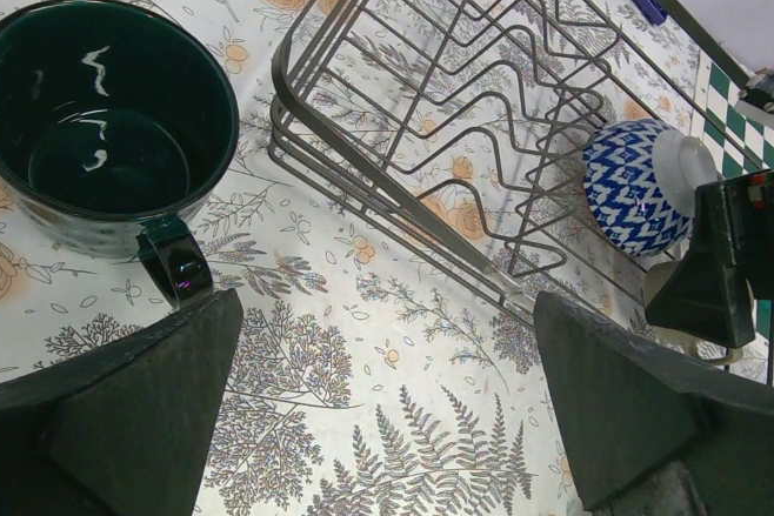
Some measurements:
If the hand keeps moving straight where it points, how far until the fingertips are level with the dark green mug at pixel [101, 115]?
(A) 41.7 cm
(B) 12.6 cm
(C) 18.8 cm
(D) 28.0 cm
B
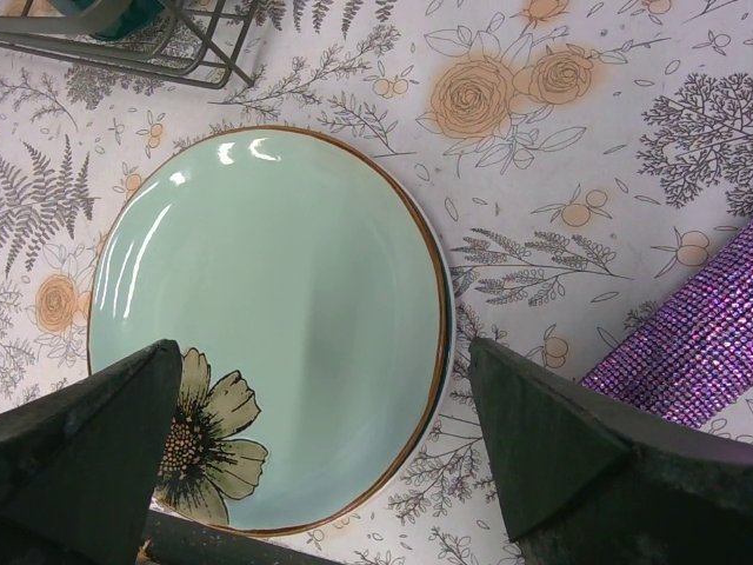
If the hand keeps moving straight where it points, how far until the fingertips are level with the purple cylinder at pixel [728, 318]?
2.0 cm.
